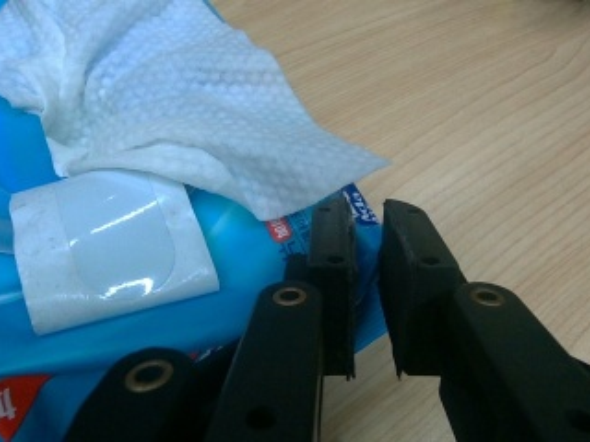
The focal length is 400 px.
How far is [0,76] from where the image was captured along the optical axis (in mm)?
176

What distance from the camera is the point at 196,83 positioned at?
0.172 meters

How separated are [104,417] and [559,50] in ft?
0.865

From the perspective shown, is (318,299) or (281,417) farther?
(318,299)

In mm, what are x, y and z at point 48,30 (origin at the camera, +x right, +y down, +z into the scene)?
(-104, -81, 179)

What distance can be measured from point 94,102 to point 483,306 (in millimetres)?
172

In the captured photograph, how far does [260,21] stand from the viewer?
0.835ft

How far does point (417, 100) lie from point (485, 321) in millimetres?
165

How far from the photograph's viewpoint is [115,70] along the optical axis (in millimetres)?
180

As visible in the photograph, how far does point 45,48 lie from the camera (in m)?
0.178

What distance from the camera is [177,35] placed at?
186 mm

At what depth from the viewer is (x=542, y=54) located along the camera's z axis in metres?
0.211

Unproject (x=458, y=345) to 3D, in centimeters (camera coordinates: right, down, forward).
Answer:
(2.8, 2.1, 6.7)

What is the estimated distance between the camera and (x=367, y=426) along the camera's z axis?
0.132 meters

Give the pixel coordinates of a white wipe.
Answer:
(166,111)

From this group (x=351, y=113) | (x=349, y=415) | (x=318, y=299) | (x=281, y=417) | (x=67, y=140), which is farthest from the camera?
(x=351, y=113)

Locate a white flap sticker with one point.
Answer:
(109,249)

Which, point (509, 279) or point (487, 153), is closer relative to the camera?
point (509, 279)

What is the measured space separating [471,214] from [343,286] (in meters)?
0.111
